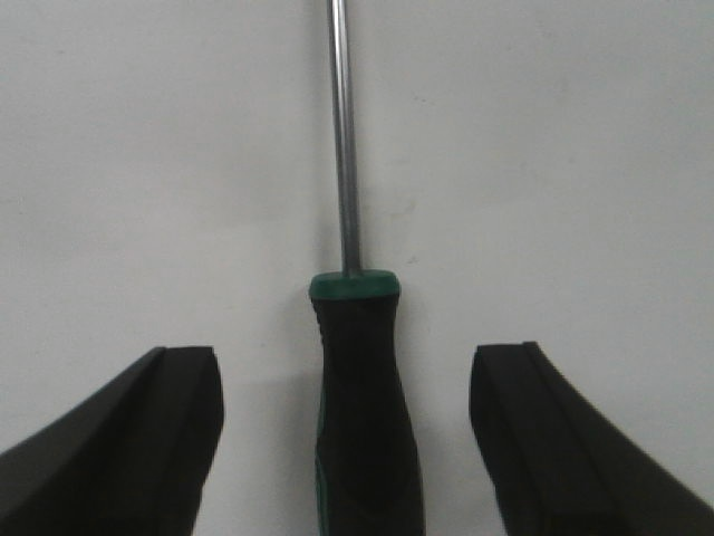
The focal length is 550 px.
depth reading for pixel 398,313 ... 6.9 in.
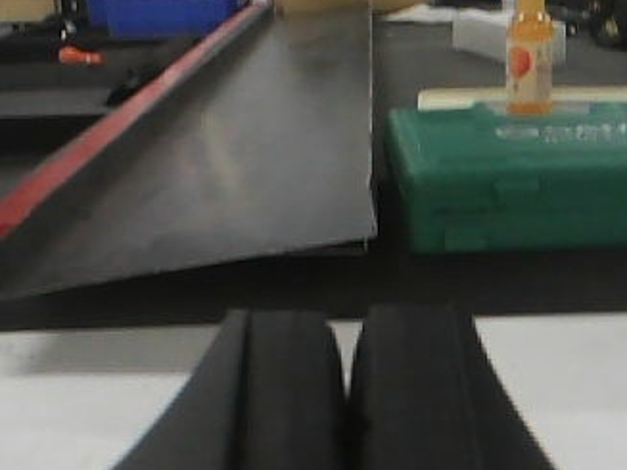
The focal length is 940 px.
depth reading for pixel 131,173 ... 41.2 in.
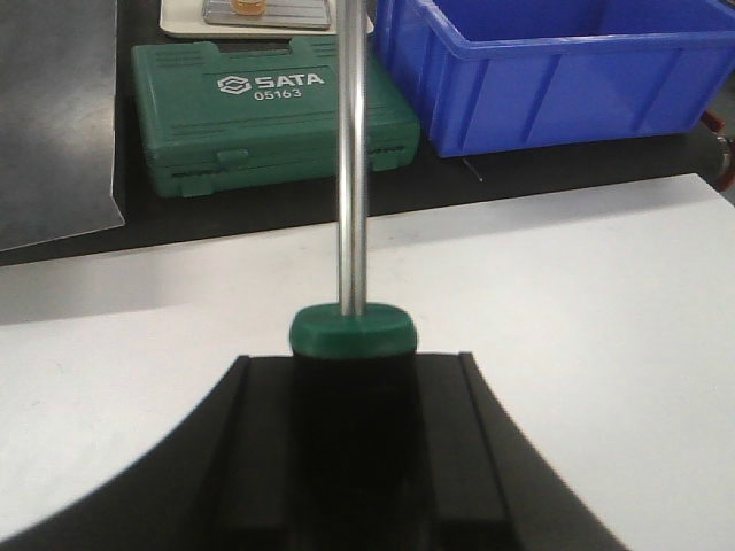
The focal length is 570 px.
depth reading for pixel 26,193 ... 24.1 in.
